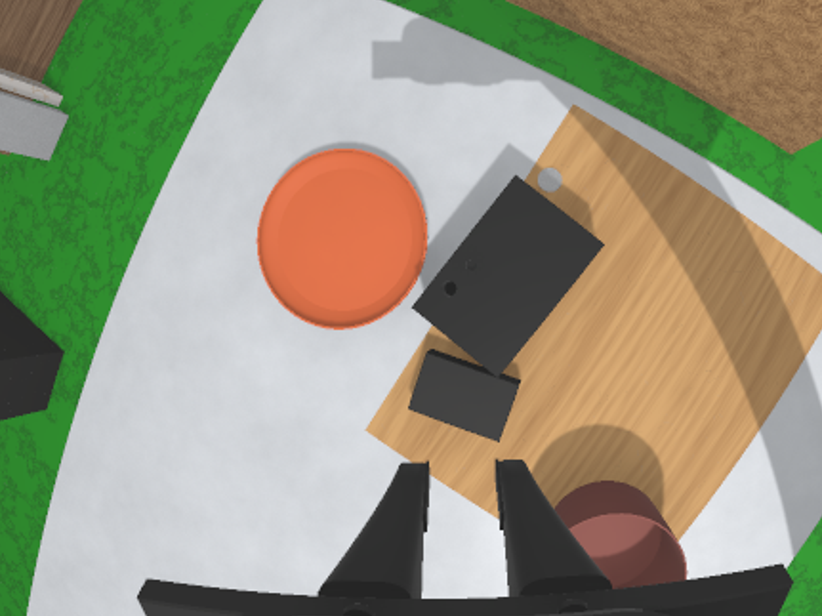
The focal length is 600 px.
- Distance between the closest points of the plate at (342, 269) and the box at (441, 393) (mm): 42
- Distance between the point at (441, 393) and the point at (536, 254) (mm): 131
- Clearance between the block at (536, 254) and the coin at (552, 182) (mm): 10
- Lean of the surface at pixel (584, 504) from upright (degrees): 3
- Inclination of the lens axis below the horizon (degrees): 77
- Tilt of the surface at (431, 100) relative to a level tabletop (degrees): 0
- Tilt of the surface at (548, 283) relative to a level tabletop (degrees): 0
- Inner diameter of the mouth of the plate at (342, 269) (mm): 144
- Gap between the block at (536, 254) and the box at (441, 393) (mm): 6
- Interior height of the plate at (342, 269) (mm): 11
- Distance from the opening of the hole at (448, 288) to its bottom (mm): 16
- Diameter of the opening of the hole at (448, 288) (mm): 11
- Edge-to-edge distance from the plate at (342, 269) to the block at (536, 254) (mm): 15
